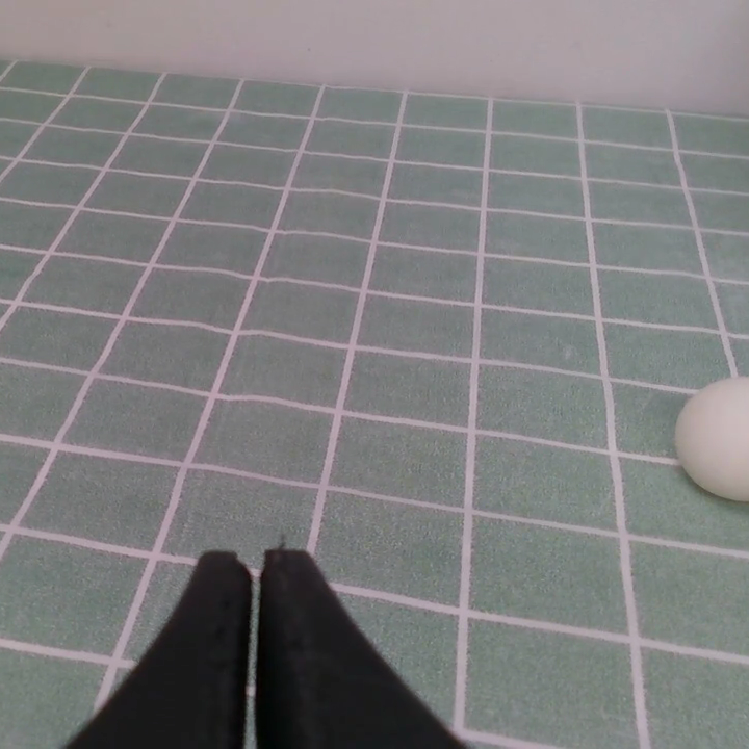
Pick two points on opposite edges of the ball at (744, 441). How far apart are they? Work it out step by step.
Real size ~ 3.9 cm
Edge pixels: (744, 376), (744, 501)
Apparent size = 501 - 376 = 125 px
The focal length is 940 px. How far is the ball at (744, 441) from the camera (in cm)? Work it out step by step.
Distance from the camera = focal length * real size / apparent size = 940 * 3.9 / 125 = 29.3 cm
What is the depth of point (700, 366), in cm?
34.4
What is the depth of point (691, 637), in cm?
26.1
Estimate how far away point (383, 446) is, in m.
0.314
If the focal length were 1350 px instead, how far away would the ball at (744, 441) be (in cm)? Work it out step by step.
Distance from the camera = focal length * real size / apparent size = 1350 * 3.9 / 125 = 42.1 cm
